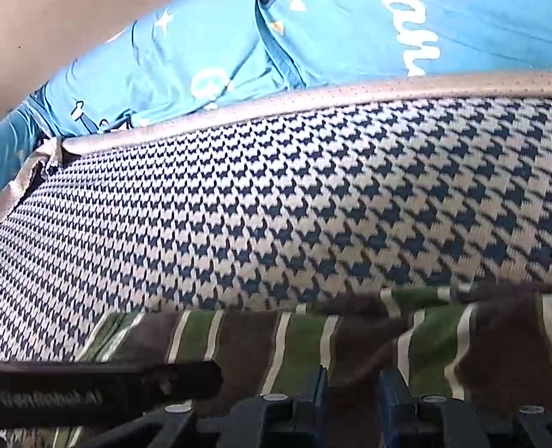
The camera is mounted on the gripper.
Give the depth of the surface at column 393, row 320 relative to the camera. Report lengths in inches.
8.2

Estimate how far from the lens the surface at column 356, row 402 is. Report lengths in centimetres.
18.5

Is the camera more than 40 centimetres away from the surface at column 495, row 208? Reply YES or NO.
NO

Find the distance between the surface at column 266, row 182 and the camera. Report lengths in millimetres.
378

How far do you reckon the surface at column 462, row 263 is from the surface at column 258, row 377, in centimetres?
12.5

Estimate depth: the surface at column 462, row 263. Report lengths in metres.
0.220

